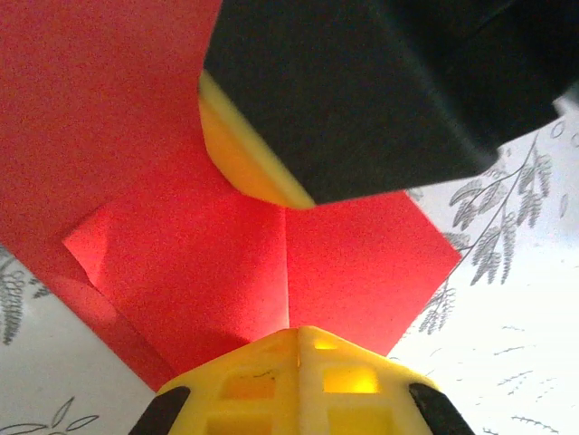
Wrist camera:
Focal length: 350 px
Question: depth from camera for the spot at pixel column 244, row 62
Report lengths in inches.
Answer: Approximately 2.5 inches.

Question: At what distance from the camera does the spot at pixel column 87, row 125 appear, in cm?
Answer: It's roughly 9.9 centimetres from the lens.

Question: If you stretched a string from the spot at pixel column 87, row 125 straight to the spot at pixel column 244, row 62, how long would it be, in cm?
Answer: It comes to 6.0 centimetres.

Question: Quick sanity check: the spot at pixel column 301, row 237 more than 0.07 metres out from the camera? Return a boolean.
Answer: True

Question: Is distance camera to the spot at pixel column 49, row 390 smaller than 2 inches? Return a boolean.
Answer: False

